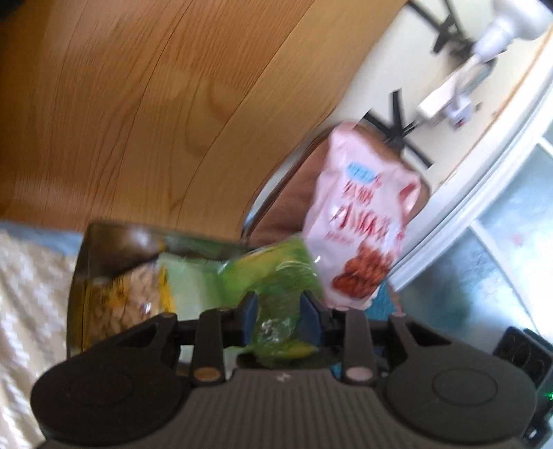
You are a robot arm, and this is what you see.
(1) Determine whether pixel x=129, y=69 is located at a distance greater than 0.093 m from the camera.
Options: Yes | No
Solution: Yes
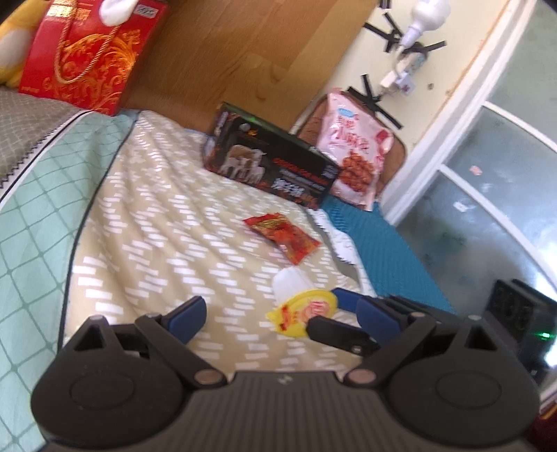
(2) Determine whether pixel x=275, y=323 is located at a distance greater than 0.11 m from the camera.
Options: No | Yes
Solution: Yes
